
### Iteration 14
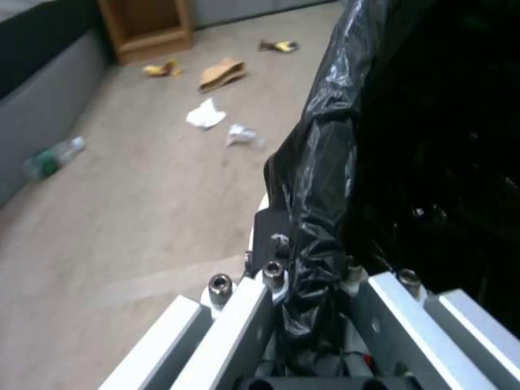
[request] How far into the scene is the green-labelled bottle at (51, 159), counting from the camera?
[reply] The depth is 0.837 meters.
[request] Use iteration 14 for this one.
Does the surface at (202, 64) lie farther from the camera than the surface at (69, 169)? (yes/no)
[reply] yes
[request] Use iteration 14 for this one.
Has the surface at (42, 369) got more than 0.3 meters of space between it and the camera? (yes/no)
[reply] yes

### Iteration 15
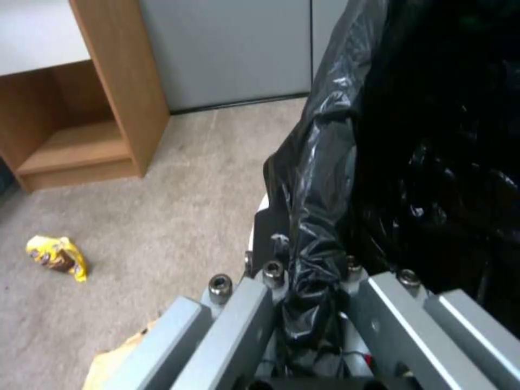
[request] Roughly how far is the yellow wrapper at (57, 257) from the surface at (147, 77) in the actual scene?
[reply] Just about 0.478 meters.
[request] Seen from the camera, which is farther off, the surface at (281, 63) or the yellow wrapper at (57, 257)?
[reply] The surface at (281, 63) is the farther one.
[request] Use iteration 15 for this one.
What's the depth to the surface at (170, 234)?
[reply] The surface at (170, 234) sits about 0.618 meters away.
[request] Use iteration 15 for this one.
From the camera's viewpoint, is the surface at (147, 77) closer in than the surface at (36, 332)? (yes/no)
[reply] no
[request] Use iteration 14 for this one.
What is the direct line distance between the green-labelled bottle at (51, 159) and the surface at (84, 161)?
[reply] Straight line: 0.090 meters.
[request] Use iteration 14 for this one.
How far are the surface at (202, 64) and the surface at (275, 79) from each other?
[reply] It comes to 0.434 meters.
